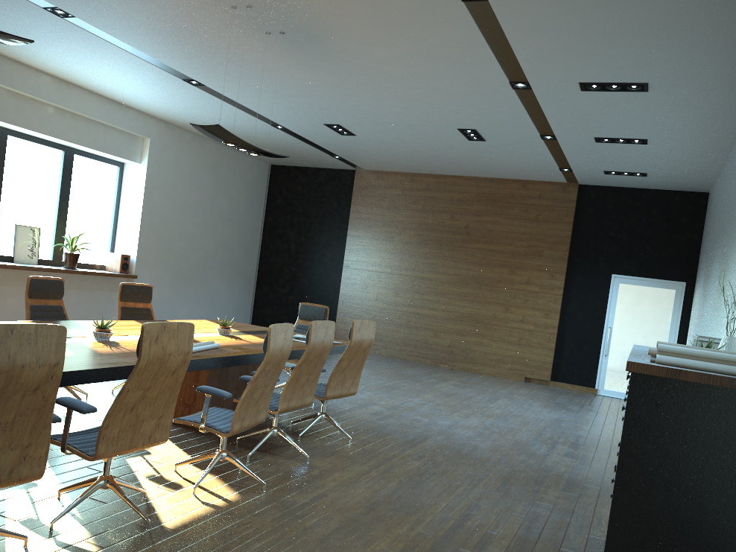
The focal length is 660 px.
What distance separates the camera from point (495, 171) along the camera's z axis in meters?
11.9

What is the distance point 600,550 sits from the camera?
4.02m

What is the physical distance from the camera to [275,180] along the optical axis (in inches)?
572

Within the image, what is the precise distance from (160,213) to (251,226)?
9.34 feet

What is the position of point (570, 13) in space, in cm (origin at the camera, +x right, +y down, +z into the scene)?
(156, -201, 515)

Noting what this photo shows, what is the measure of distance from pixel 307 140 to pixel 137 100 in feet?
9.15

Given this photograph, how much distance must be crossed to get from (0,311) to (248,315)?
19.5 ft

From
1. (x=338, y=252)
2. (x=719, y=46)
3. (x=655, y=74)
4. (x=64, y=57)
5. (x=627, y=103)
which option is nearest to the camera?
(x=719, y=46)

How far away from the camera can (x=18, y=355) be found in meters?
2.65

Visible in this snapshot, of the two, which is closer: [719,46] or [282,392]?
[282,392]

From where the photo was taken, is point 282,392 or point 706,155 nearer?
point 282,392

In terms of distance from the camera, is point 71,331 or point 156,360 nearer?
point 156,360

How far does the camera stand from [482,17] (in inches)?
215

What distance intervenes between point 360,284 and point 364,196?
181 cm

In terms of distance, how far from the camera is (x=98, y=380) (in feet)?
12.0

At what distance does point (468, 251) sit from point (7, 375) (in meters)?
10.6

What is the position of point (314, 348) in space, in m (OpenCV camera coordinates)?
(-0.41, 0.55, 5.04)

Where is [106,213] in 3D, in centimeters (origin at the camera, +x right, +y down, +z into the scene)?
(-438, -105, 1117)

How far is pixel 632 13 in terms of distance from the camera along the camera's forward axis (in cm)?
501

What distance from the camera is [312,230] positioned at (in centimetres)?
1411

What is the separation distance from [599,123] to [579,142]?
1060 millimetres

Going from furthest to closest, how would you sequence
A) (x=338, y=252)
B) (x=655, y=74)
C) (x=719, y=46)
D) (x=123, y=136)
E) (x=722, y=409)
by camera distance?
1. (x=338, y=252)
2. (x=123, y=136)
3. (x=655, y=74)
4. (x=719, y=46)
5. (x=722, y=409)

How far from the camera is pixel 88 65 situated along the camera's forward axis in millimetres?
8563
